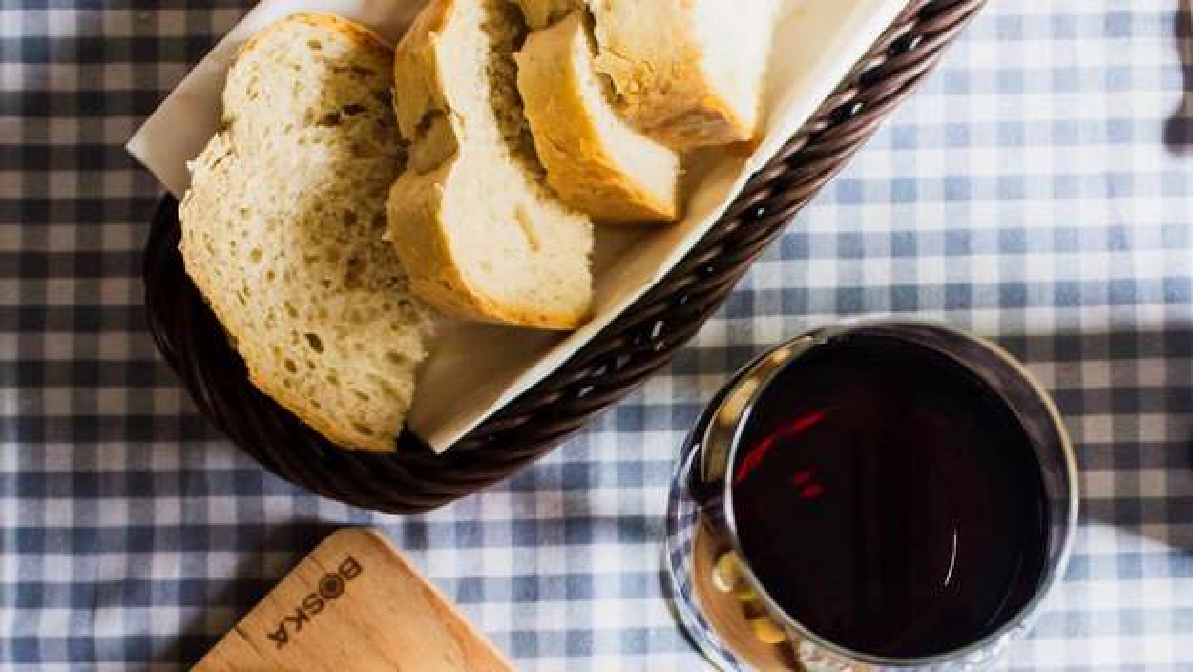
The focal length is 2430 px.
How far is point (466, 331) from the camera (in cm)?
61.8
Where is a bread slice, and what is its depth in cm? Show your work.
Pixel: (310, 231)
Opposite edges: (283, 21), (336, 441)
Size in pixels = √((336 - 283)² + (441 - 21)²) = 423 px
Actual size ≈ 10.4 cm
Depth = focal length · actual size / size in pixels = 2430 · 10.4 / 423 = 59.7 cm
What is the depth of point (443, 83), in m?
0.571
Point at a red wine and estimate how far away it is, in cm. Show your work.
Pixel: (888, 499)
Opposite edges: (781, 373), (999, 625)
Size in pixels = √((999 - 781)² + (625 - 373)²) = 333 px
Actual size ≈ 7.5 cm
Depth = focal length · actual size / size in pixels = 2430 · 7.5 / 333 = 54.7 cm
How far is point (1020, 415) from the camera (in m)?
0.532
